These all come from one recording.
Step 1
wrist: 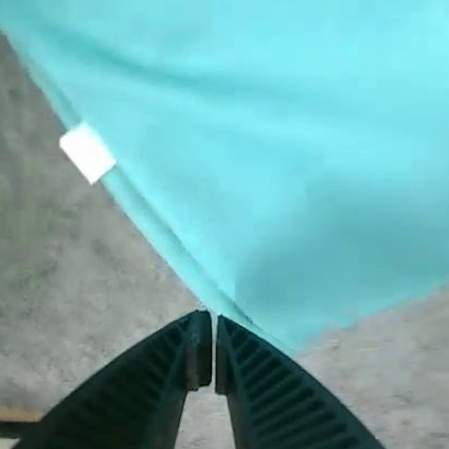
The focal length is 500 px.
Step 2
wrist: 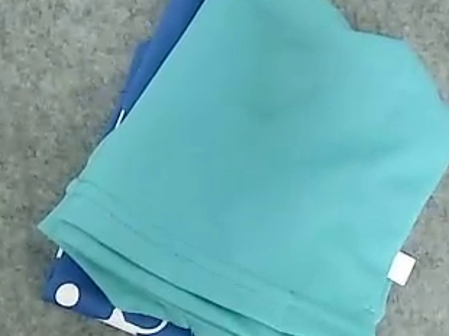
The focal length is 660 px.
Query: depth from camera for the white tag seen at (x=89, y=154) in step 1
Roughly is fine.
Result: I'd estimate 6in.
